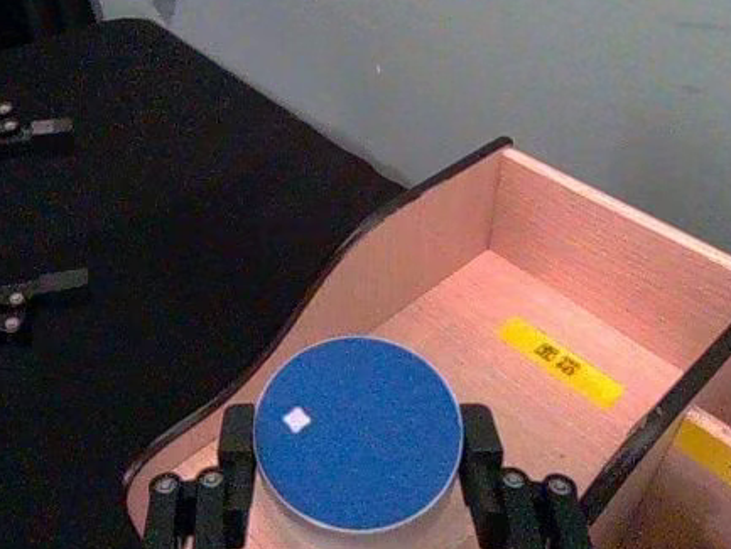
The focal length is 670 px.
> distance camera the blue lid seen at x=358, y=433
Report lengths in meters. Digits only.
0.148
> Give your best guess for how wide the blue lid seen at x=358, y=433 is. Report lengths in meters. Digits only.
0.047
